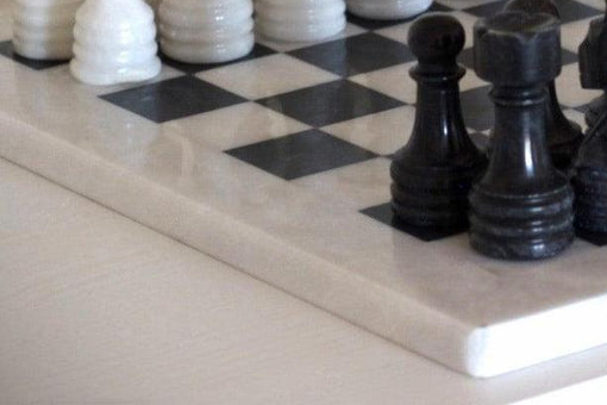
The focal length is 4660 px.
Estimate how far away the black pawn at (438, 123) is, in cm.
122.7
